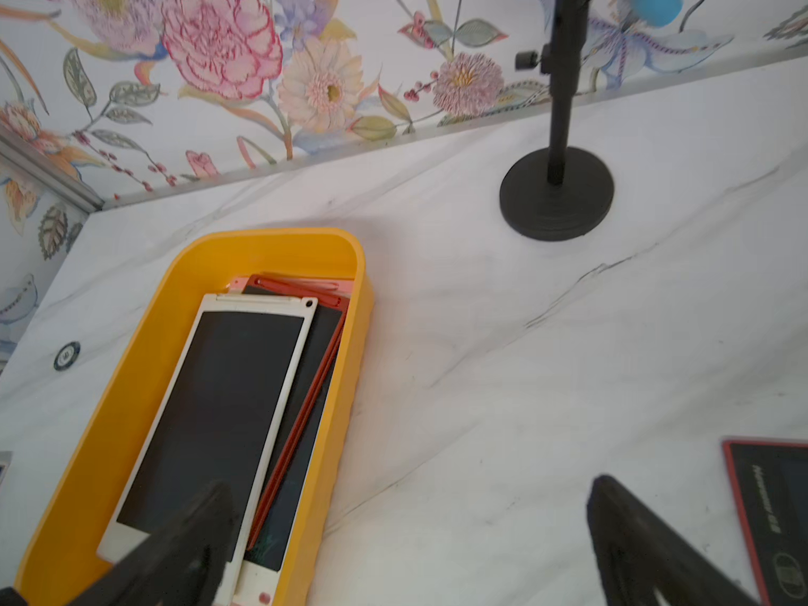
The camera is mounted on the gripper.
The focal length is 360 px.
is the white-framed tablet at column 210, row 439 too far away for the fingertips if they can only reach 15 centimetres? Return a boolean.

True

The storage box at column 62, row 566 is fixed in place; which horizontal direction should the white-framed tablet at column 210, row 439 be shifted to reach it?

Left.

To be placed on the white-framed tablet at column 210, row 439, does the storage box at column 62, row 566 have to go down or up in the frame?

Up.

